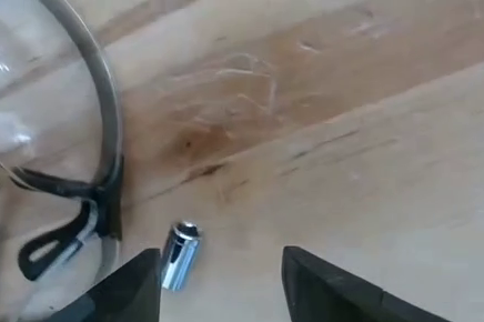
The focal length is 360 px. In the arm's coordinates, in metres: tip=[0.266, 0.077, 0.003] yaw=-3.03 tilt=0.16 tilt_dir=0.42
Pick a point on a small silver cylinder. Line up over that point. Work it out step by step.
Small silver cylinder: pixel (179, 255)
Where the gripper would land: (228, 236)
Offset right in the picture ≈ -0.016 m
Offset up in the picture ≈ -0.007 m
Picture right, in the arm's axes = (cos(yaw), sin(yaw)) = (cos(-3.03), sin(-3.03)) = (-0.994, -0.111)
Picture up, in the arm's axes = (-sin(yaw), cos(yaw)) = (0.111, -0.994)
Move = offset right × picture right + offset up × picture up = -0.016 × (-0.994, -0.111) + (-0.007) × (0.111, -0.994) = (0.015, 0.009) m
Goal = tip + move = (0.266, 0.077) + (0.015, 0.009) = (0.281, 0.086) m
Length of the move = √(0.015² + 0.009²) = 0.017 m
Lined up to begin with (within 0.02 m)? 0.017 < 0.02, so yes
